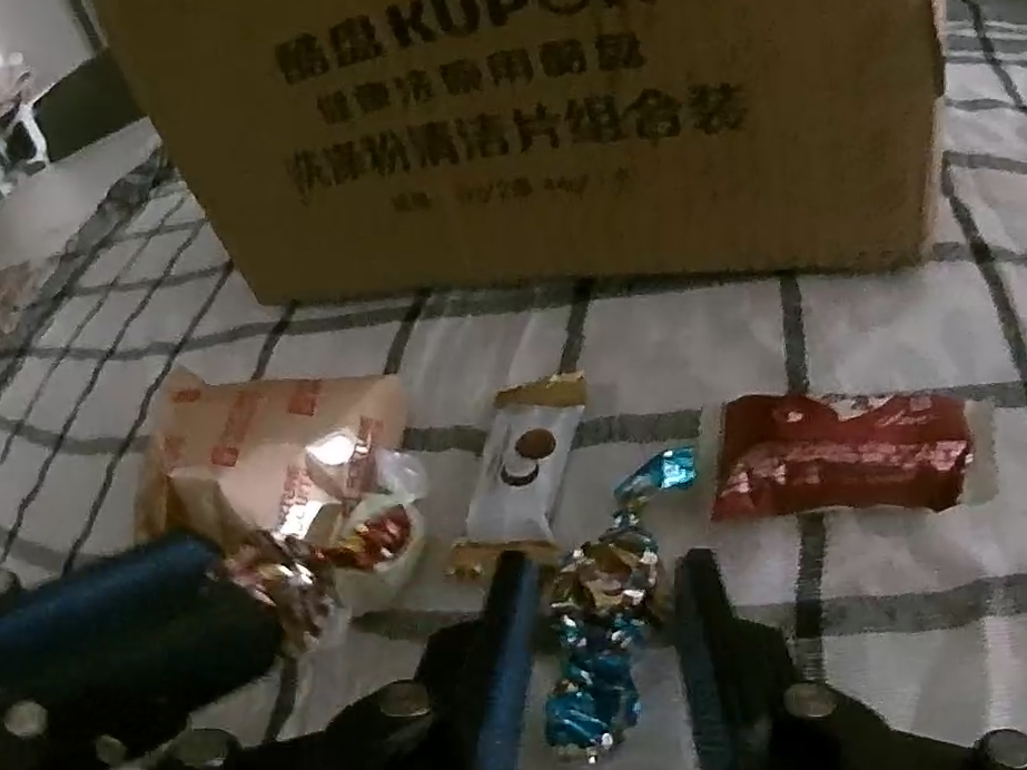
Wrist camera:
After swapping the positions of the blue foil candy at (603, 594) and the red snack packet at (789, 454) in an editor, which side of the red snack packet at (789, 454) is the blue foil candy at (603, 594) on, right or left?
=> right
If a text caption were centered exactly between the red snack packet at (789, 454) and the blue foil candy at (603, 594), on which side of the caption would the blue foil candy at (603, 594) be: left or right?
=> left
